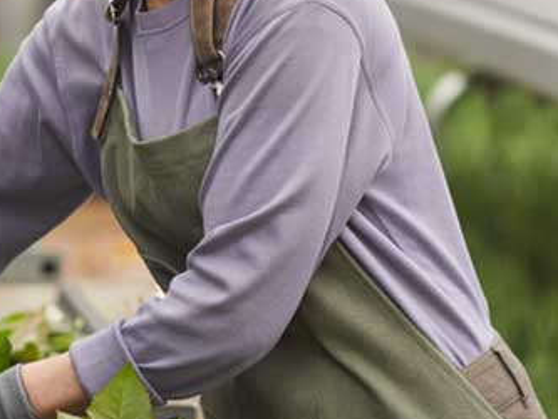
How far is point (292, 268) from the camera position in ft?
6.04

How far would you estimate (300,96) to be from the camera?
184cm

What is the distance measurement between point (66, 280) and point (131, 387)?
1.29 metres

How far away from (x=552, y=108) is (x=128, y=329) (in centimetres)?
743

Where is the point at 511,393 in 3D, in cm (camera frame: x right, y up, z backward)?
(20, -16, -205)

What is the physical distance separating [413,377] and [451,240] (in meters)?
0.12

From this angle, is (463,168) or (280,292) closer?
(280,292)

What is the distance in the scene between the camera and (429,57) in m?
10.6

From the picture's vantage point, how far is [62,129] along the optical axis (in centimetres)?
210

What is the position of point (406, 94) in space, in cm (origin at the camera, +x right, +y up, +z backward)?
(10, 9, -195)

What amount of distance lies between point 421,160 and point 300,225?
0.18m

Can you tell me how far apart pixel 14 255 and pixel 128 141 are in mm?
313

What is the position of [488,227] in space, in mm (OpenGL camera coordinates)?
(634, -53, -7226)

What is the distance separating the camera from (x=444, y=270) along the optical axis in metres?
2.01

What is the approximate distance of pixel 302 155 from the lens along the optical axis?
1.84 metres

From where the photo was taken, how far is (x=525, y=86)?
5.24 metres

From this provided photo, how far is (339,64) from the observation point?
1.86 metres

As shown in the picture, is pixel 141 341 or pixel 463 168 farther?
pixel 463 168

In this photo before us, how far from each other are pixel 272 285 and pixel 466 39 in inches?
146

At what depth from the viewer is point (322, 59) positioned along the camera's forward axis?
185cm
